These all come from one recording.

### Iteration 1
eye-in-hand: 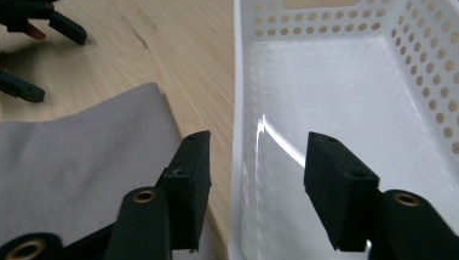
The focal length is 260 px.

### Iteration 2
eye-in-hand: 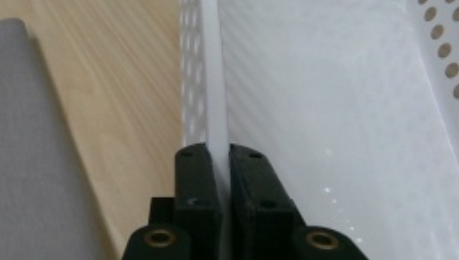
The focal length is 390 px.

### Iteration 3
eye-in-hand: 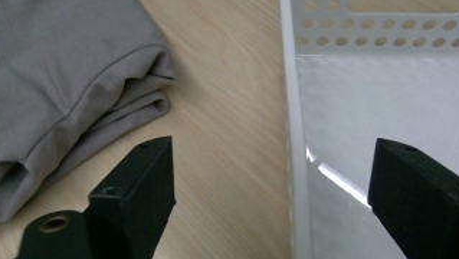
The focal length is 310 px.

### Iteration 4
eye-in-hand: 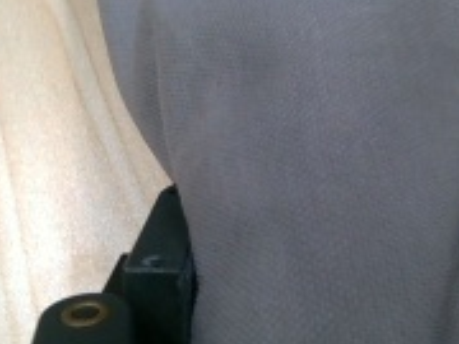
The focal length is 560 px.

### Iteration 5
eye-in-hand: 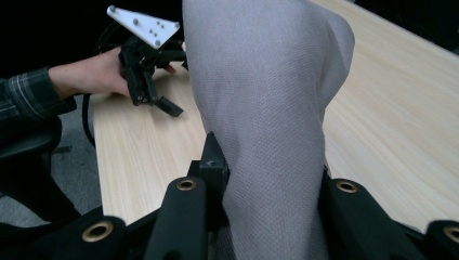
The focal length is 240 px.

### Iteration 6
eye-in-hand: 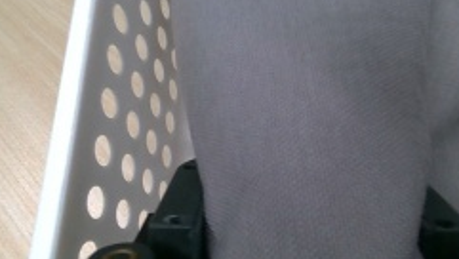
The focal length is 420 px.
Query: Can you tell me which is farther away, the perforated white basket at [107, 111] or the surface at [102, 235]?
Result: the perforated white basket at [107, 111]
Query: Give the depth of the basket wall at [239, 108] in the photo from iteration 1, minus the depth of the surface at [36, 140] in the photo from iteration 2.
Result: -3.0 centimeters
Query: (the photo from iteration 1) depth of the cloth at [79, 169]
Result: 20.1 centimeters
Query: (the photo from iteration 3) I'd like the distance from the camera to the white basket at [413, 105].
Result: 21.4 centimeters
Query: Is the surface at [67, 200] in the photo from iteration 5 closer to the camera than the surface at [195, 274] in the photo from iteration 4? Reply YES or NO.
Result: NO
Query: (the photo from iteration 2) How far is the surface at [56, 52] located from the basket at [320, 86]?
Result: 16.2 centimeters
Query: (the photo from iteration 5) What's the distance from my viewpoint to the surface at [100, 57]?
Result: 35.4 centimeters
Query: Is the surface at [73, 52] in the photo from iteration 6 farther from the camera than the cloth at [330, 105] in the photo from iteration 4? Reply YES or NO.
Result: YES
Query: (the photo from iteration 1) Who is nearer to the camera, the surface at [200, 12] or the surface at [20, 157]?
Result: the surface at [20, 157]
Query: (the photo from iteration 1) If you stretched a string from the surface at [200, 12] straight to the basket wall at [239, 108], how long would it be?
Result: 25.1 centimeters
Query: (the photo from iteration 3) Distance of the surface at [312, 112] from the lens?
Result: 21.6 centimeters
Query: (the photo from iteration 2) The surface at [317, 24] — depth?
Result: 26.1 centimeters
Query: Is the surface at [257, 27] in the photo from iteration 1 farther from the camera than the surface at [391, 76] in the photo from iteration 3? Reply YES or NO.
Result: YES
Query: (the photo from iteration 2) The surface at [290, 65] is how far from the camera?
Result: 24.1 centimeters
